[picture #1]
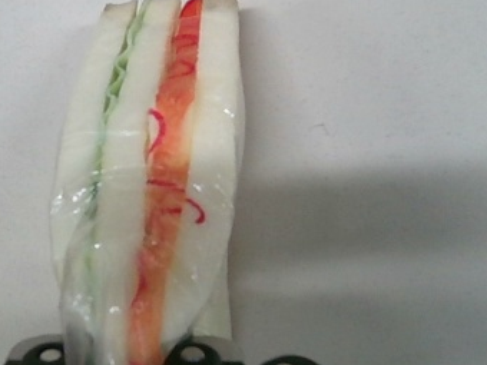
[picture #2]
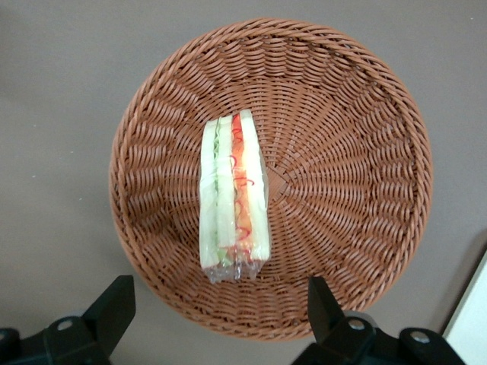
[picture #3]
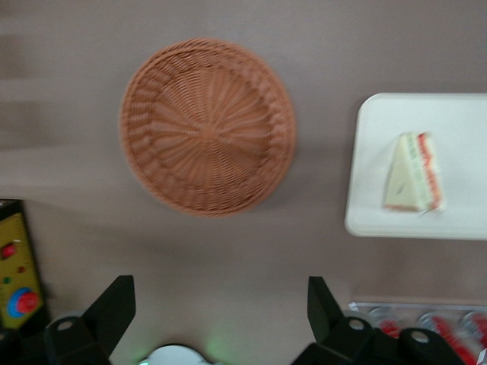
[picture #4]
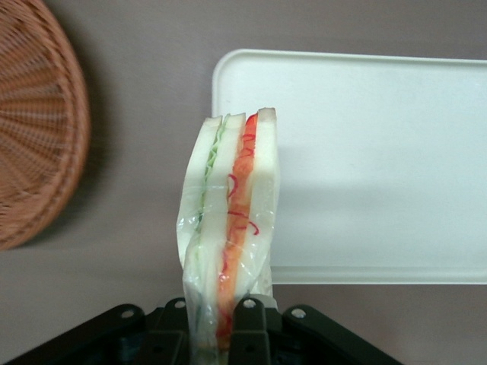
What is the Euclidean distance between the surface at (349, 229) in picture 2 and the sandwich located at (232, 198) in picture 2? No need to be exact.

157 mm

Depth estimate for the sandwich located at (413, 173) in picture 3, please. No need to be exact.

520 mm

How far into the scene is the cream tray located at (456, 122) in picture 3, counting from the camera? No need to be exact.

509 mm

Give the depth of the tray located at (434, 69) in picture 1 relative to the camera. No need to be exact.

213 mm

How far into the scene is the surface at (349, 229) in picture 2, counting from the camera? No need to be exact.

312 mm

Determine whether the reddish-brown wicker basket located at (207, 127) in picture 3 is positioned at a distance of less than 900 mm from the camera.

yep

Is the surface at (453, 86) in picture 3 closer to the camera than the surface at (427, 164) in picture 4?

nope

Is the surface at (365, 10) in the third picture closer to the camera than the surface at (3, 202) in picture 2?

nope

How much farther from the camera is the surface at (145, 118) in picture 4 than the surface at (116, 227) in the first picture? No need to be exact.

185 mm

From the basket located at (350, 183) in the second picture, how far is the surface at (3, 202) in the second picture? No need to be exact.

366 mm

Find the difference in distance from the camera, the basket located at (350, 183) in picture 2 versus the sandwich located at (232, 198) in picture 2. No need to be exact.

89 mm

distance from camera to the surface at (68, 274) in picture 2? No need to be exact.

321 mm

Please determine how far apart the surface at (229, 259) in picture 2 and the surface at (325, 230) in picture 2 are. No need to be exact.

150 mm

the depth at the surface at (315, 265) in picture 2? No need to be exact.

317 mm

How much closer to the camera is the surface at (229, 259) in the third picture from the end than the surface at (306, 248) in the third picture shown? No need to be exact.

409 mm

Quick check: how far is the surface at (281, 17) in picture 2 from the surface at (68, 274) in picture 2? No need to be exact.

358 mm

